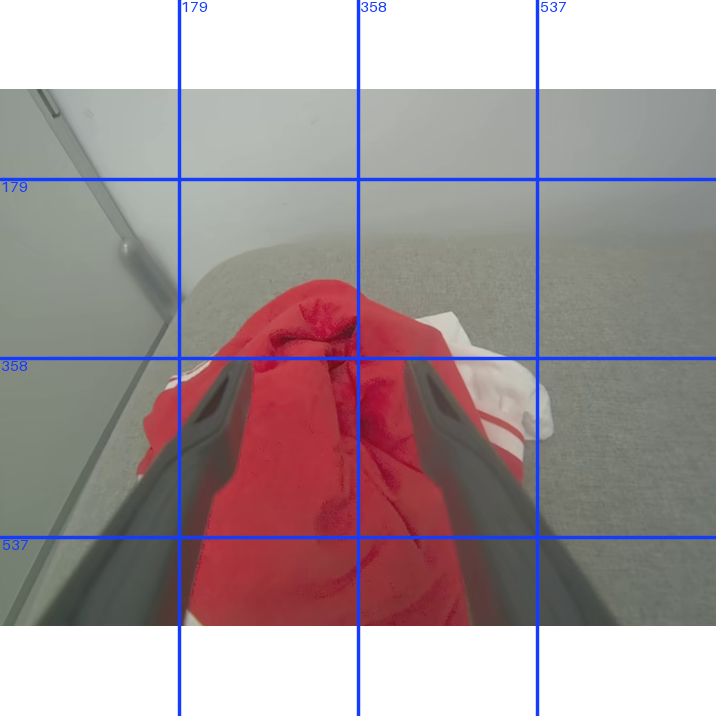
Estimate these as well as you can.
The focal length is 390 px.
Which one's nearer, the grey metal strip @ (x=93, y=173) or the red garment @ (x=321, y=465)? red garment
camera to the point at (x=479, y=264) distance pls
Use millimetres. 325
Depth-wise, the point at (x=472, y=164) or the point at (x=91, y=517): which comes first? point at (x=91, y=517)
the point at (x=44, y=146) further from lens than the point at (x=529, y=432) yes
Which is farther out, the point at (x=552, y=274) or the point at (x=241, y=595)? point at (x=552, y=274)
